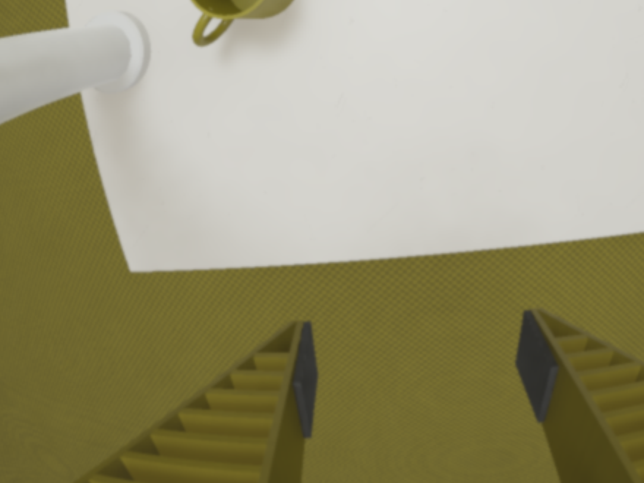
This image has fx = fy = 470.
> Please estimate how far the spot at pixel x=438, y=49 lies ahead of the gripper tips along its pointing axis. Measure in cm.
36.6 centimetres.
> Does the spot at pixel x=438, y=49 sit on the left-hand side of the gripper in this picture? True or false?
False.
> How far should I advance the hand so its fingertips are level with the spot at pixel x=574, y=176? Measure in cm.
35.6 centimetres.
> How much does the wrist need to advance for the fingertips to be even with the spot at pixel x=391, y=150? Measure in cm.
36.9 centimetres.
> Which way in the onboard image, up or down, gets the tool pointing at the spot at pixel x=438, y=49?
Up.
